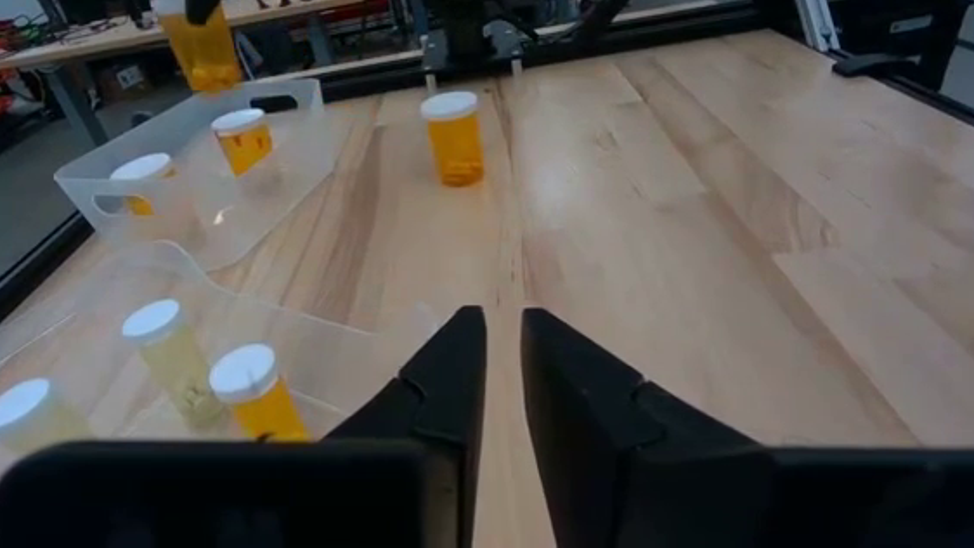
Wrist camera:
<question>Could you figure out which of the white cap located at (245, 373) and the bottle located at (156, 330) is farther away?</question>
<answer>bottle</answer>
<question>Does the white cap located at (245, 373) measure less than 1 cm from side to side? (yes/no)</question>
<answer>No</answer>
